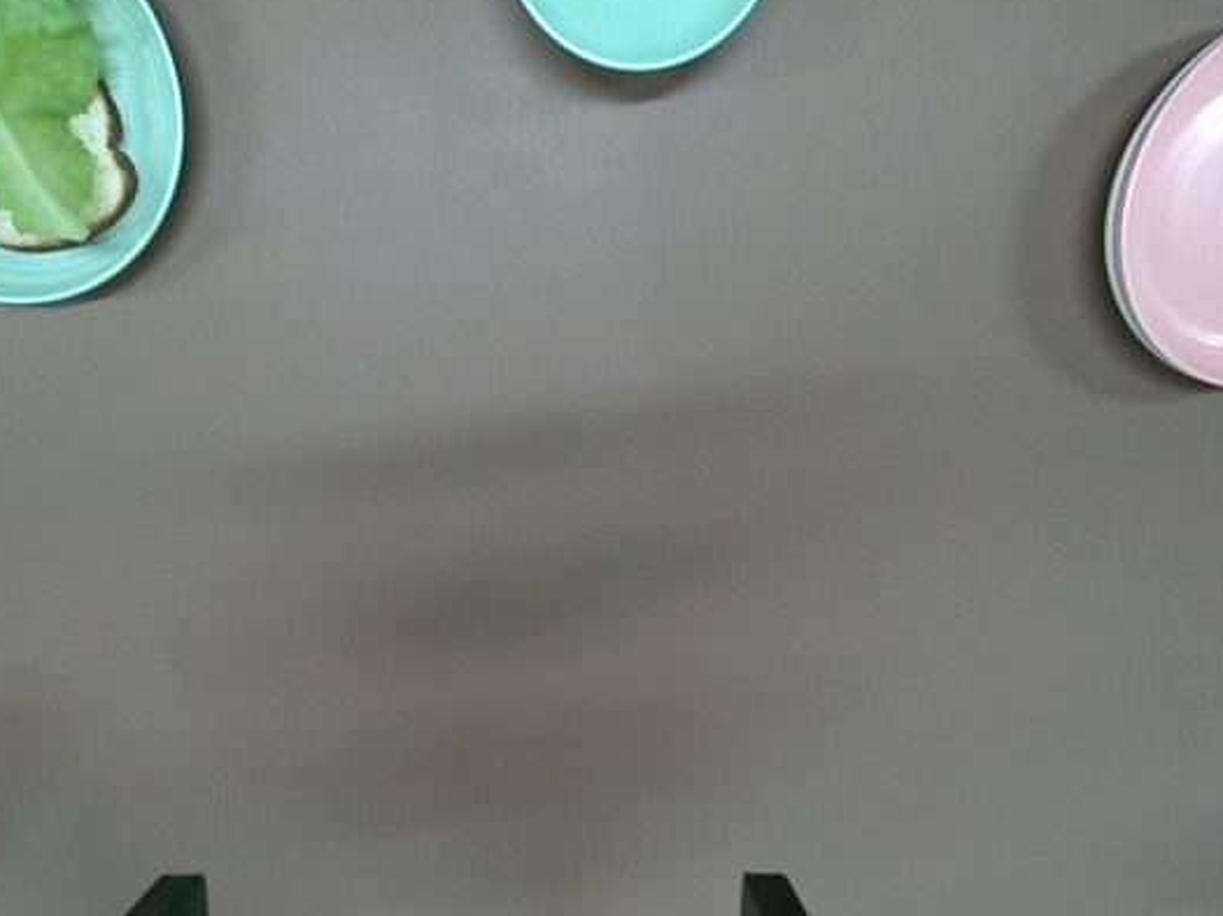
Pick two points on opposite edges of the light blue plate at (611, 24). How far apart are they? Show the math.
Physical span ≈ 9.4 cm
Edges: (541, 26), (737, 26)
Span in the image = 737 − 541 = 196 px
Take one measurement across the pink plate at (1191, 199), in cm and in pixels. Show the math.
Physical span ≈ 15.9 cm
Edges: (1189, 66), (1189, 374)
Span in the image = 374 − 66 = 308 px
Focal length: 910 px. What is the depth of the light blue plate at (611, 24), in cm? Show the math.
Depth = focal length × physical span ÷ span in the image = 910 × 9.4 ÷ 196 = 43.6 cm
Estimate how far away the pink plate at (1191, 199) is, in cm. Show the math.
Depth = focal length × physical span ÷ span in the image = 910 × 15.9 ÷ 308 = 47.0 cm
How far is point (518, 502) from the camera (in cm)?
55.5
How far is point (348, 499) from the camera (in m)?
0.553
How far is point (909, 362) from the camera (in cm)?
53.2
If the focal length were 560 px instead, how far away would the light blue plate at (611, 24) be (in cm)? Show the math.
Depth = focal length × physical span ÷ span in the image = 560 × 9.4 ÷ 196 = 26.9 cm
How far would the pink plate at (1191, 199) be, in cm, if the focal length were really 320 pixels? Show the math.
Depth = focal length × physical span ÷ span in the image = 320 × 15.9 ÷ 308 = 16.5 cm
